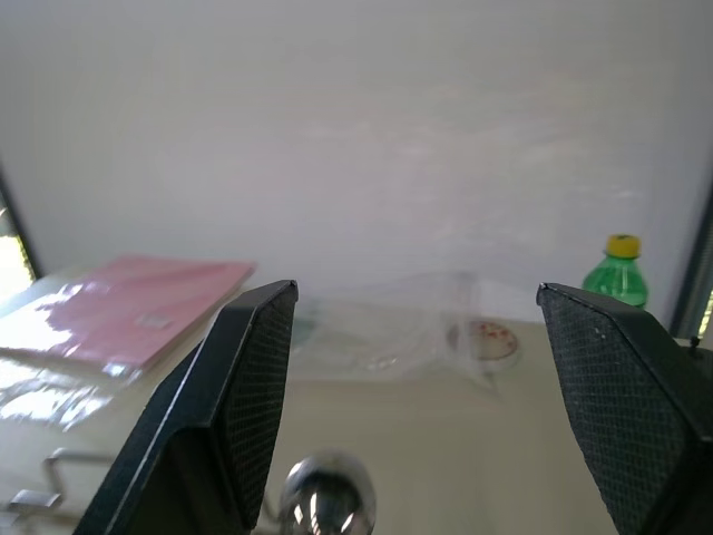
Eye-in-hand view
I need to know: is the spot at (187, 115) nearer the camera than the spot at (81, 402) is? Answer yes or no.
No.
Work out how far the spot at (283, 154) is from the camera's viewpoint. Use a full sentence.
As far as I can tell, the spot at (283, 154) is 0.806 m from the camera.
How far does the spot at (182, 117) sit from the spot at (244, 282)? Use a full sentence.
The distance from the spot at (244, 282) to the spot at (182, 117) is 0.327 m.
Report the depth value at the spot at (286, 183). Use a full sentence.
The depth of the spot at (286, 183) is 0.821 m.
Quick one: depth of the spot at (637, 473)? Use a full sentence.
From the viewpoint of this photo, the spot at (637, 473) is 0.064 m away.
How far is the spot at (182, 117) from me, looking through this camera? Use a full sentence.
As far as I can tell, the spot at (182, 117) is 0.809 m from the camera.
